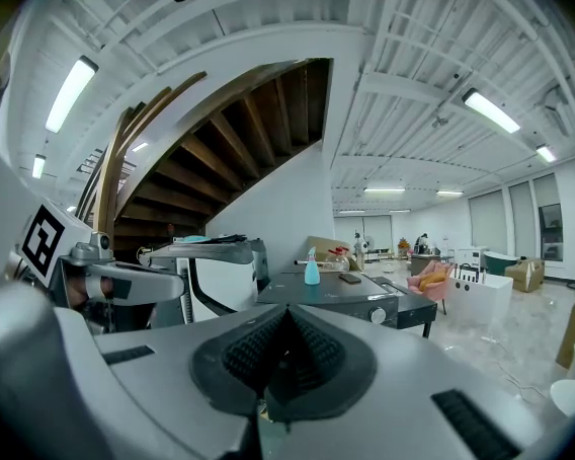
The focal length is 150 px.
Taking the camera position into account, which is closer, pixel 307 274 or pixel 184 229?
pixel 307 274

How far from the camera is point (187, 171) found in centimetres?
126.2

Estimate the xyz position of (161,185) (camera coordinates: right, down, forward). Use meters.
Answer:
(-1.206, -0.415, 1.188)

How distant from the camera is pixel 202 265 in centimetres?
74.3

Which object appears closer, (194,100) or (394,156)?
(194,100)

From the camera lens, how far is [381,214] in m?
5.407

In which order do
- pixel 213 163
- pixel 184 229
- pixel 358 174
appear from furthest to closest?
pixel 358 174 > pixel 184 229 > pixel 213 163

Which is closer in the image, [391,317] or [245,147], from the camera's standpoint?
[391,317]

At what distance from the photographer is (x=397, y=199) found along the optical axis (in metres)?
4.597

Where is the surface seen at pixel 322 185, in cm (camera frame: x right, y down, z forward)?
(51.4, -65.1, 215.4)

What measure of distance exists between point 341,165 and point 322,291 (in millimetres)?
2718

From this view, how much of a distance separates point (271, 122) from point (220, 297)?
1.588 m

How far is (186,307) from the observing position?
0.697m

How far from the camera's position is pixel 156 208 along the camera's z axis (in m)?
1.347

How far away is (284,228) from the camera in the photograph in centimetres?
209.9

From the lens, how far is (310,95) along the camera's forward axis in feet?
4.262

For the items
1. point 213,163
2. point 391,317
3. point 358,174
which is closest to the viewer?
point 391,317

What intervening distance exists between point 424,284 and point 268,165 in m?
3.246

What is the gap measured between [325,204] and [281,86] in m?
1.573

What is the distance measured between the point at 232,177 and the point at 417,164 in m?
3.744

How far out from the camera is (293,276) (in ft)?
3.347

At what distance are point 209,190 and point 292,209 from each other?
1.100 m

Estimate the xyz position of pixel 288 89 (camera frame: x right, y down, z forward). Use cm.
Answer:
(-0.5, -127.8, 108.8)
